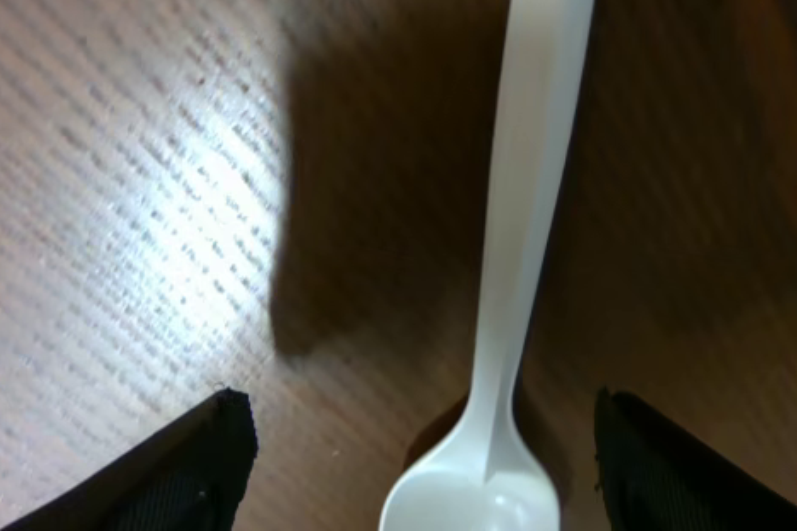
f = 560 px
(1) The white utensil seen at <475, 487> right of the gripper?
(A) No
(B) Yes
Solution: (B) Yes
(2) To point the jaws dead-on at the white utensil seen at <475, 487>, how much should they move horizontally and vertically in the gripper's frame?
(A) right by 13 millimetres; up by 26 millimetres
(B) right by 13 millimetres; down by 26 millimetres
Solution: (B) right by 13 millimetres; down by 26 millimetres
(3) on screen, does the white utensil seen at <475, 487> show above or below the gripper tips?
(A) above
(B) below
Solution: (B) below
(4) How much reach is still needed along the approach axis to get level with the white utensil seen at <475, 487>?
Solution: 7 millimetres
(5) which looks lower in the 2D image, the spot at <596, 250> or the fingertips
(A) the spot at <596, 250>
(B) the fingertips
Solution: (B) the fingertips
